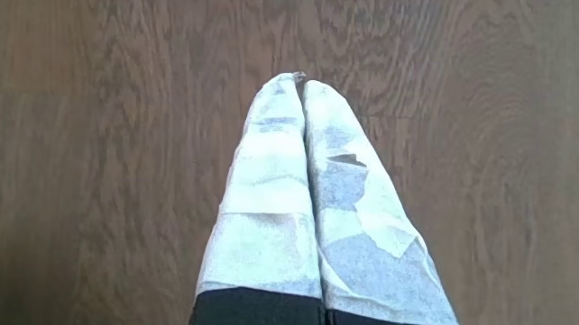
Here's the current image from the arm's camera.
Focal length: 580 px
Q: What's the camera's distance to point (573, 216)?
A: 71.7 centimeters.
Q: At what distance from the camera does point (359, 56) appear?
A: 69.2 centimeters.
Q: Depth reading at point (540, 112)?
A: 71.4 centimeters.
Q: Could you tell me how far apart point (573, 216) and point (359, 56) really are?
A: 31.5 centimeters.
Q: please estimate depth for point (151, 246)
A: 65.2 centimeters.
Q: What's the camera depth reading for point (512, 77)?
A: 71.1 centimeters.
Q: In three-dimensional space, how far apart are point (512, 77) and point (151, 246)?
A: 46.7 centimeters.
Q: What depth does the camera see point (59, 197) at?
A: 64.3 centimeters.
